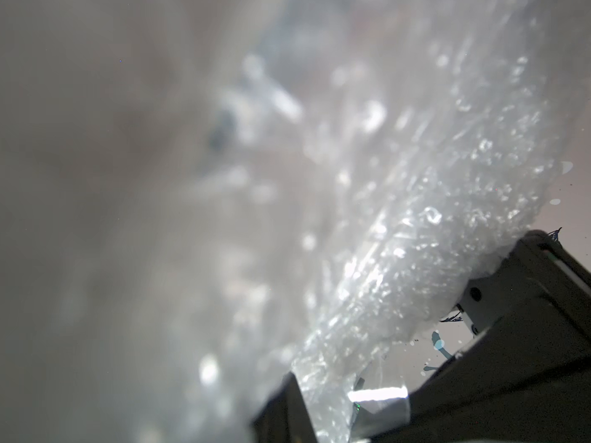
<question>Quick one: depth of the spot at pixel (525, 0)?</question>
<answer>7.5 cm.</answer>
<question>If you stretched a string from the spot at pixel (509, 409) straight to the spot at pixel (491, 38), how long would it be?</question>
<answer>10.6 cm.</answer>
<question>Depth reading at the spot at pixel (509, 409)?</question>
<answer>9.9 cm.</answer>
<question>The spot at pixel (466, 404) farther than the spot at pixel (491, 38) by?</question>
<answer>2.4 cm.</answer>
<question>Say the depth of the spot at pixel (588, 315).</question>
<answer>11.2 cm.</answer>
